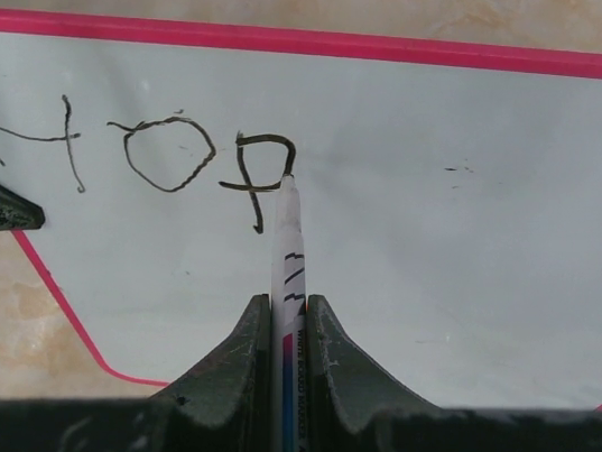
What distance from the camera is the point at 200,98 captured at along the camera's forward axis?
171mm

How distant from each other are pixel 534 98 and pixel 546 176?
36 mm

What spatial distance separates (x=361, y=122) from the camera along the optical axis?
0.171 m

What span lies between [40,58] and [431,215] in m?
0.156

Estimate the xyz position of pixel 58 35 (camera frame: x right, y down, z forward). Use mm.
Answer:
(-79, -62, 159)

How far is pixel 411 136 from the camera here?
173 millimetres

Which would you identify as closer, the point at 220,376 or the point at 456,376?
the point at 220,376

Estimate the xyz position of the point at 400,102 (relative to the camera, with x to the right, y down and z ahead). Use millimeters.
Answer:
(34, -41, 164)

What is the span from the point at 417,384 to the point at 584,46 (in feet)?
0.901

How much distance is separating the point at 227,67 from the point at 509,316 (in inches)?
7.31

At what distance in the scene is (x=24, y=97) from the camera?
0.178m

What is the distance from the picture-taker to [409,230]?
208 mm

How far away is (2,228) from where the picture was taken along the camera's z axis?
22.3 centimetres

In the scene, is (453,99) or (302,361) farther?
(453,99)

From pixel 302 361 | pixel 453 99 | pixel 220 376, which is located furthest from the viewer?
pixel 453 99

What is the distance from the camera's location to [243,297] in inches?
10.31

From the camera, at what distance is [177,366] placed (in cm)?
33.4

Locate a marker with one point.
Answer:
[289,239]
